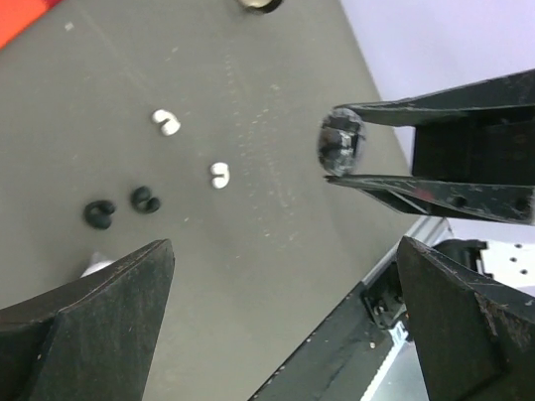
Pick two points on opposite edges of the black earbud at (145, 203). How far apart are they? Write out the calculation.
Real size ≈ 2.6 cm
Edge pixels: (134, 190), (153, 212)
Apparent size = √((153 - 134)² + (212 - 190)²) = 29 px
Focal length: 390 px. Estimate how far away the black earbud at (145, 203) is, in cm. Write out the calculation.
Depth = focal length × real size / apparent size = 390 × 2.6 / 29 = 35.0 cm
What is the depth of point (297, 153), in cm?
55.4
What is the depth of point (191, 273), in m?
0.383
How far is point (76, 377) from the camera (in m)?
0.083
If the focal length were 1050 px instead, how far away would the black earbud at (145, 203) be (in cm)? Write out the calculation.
Depth = focal length × real size / apparent size = 1050 × 2.6 / 29 = 94.1 cm
